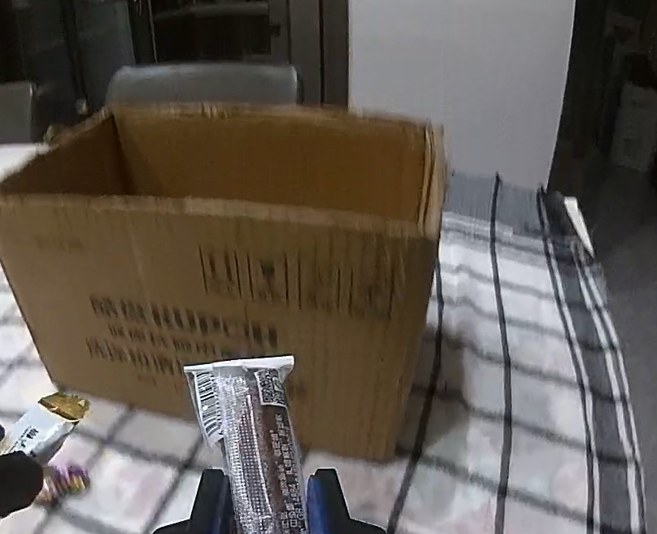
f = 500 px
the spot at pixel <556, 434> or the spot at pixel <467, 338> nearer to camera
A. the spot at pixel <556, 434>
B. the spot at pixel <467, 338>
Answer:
A. the spot at pixel <556, 434>
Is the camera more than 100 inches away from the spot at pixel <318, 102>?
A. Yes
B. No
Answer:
B. No
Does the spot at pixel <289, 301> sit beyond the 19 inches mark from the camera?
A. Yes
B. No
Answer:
B. No
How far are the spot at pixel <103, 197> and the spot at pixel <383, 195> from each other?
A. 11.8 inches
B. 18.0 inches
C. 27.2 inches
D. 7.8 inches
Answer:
D. 7.8 inches
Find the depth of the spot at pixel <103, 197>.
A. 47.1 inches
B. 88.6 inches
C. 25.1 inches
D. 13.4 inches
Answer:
D. 13.4 inches
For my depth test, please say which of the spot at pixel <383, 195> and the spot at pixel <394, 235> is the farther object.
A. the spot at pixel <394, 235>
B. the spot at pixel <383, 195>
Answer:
B. the spot at pixel <383, 195>
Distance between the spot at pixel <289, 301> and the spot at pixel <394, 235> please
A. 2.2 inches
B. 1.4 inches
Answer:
A. 2.2 inches
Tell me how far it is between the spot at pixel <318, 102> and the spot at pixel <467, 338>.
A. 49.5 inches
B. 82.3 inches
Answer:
A. 49.5 inches
